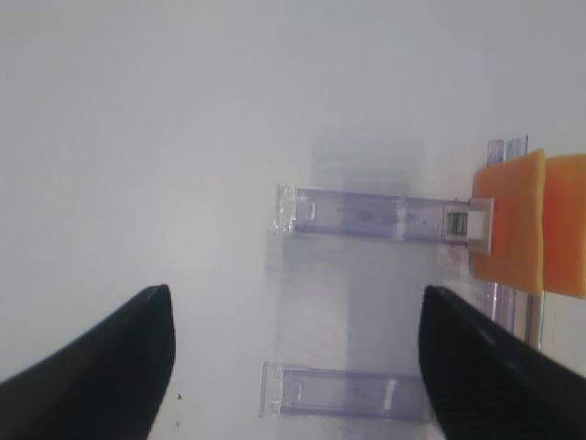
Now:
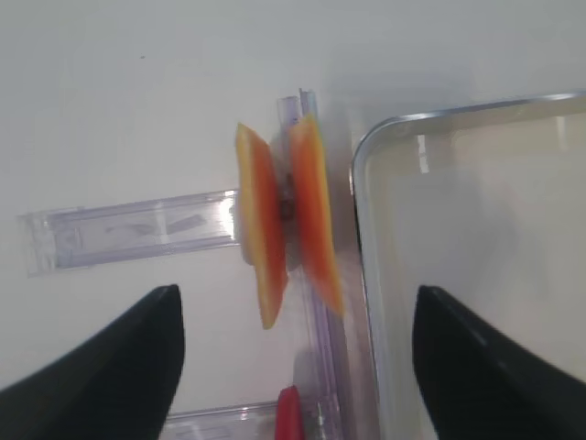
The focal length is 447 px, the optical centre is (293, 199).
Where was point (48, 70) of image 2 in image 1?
[324, 82]
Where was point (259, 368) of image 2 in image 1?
hidden
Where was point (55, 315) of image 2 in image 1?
[280, 268]
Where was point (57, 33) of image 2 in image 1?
[337, 57]
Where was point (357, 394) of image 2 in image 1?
hidden
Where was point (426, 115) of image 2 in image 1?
out of view
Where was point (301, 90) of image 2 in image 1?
[510, 137]
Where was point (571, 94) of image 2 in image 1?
out of view
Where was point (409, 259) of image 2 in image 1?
hidden
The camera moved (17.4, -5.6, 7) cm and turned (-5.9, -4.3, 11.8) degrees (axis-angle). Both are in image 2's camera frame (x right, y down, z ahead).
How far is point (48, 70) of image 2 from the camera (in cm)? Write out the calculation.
Same point in image 1: (324, 82)
Lens distortion: small
Without the rotation = (324, 82) rotated by (5.9, 4.3, -11.8) degrees = (329, 23)
Shift in x = 329 - 48 = 281 px
Pixels from centre = 329 - 293 = 36 px
Depth = (focal length * move right - pixels from centre * move ahead) / shift = (447 * 17.4 - 36 * 7) / 281 = (7777.8 - 252) / 281 = 7525.8 / 281 = 26.8 cm
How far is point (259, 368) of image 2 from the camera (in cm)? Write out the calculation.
Same point in image 1: hidden, so can't triangulate
Depth ≈ 28.0 cm
